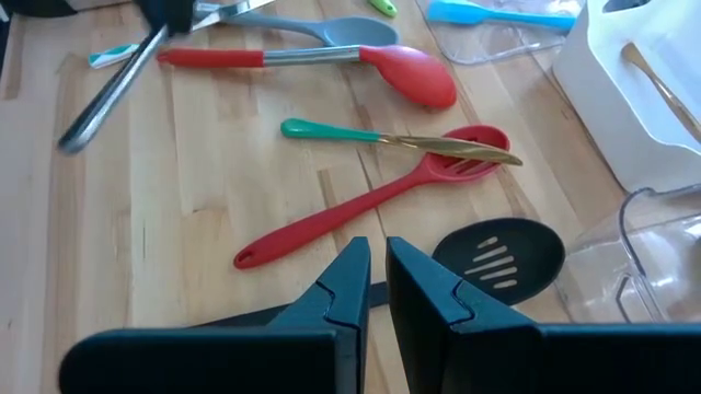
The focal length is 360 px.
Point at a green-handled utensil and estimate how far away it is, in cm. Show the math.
Pixel: (382, 138)
Opposite edges: (280, 126), (515, 155)
Span in pixels = sqrt((515 - 280)^2 + (155 - 126)^2) = 237 px
True span ≈ 22.4 cm
Distance = focal length * true span / span in pixels = 360 * 22.4 / 237 = 34.0 cm
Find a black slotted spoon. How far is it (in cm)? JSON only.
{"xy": [498, 257], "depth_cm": 29.9}
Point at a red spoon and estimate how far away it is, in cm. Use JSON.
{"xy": [318, 60], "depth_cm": 36.0}
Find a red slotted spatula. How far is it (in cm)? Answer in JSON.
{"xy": [372, 197], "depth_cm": 31.9}
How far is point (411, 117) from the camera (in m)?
0.368
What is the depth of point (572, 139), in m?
0.356
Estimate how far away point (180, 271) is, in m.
0.305
